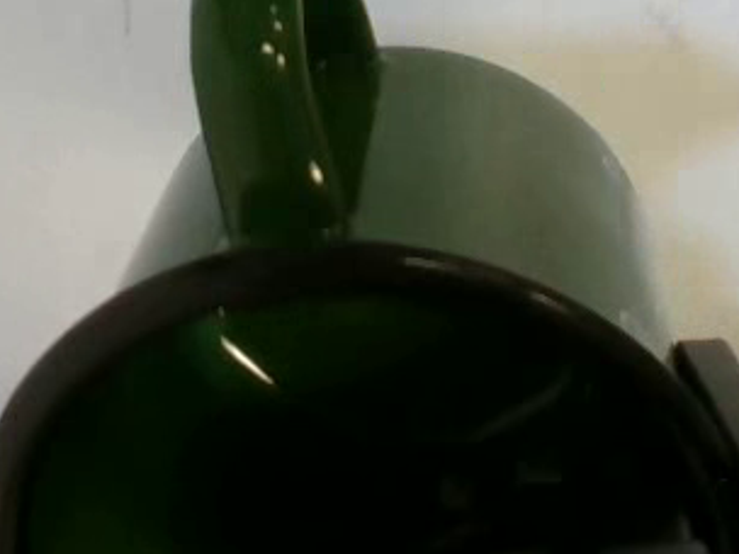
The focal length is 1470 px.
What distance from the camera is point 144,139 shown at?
0.33 m

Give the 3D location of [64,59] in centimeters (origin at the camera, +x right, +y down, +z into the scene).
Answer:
(-6.7, -4.8, 32.5)

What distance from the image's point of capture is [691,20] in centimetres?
30.4

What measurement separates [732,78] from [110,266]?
0.14 meters

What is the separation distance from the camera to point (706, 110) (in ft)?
1.01

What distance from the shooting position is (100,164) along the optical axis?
329mm

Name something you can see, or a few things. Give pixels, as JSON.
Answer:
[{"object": "mug", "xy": [407, 314]}]

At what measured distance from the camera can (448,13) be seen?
12.21 inches

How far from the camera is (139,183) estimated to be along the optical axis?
0.33 m

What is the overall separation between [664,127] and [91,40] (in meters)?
0.13

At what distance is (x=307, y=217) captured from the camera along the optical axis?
0.14 m

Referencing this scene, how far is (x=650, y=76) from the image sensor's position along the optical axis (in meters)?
0.31

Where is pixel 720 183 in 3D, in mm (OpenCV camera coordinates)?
(75, -20, 312)

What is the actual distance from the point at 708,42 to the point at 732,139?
0.070 ft

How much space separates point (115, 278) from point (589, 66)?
116 millimetres
